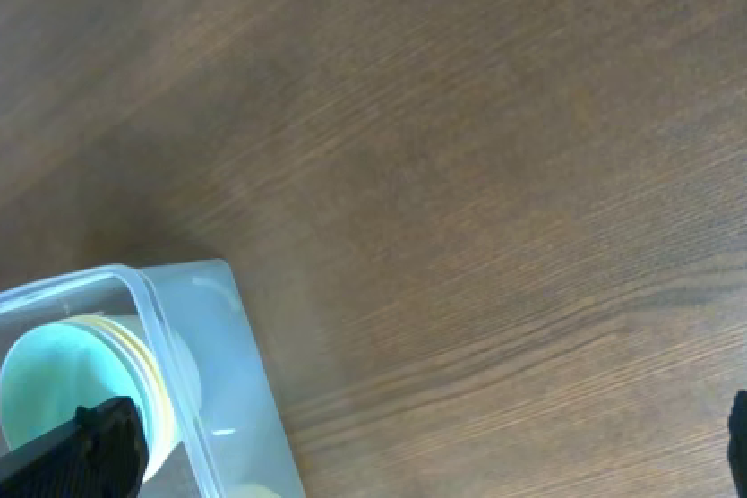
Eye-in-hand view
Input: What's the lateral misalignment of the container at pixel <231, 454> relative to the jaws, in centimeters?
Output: left: 11.2
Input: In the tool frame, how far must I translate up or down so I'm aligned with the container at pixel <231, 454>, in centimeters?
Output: down: 19.4
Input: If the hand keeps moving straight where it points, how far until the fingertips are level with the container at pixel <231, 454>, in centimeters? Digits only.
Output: 17.6
